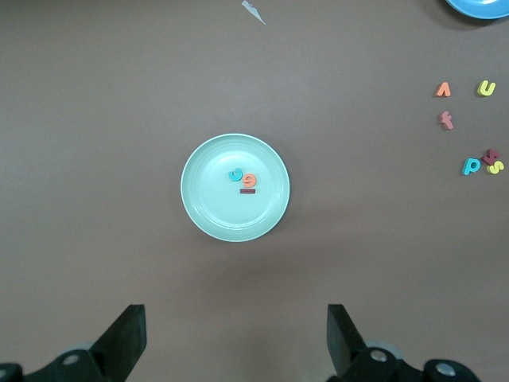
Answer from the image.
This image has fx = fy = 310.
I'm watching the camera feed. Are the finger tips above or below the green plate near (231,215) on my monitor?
Below

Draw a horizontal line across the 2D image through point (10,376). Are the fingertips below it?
No

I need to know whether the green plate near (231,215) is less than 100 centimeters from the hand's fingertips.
Yes

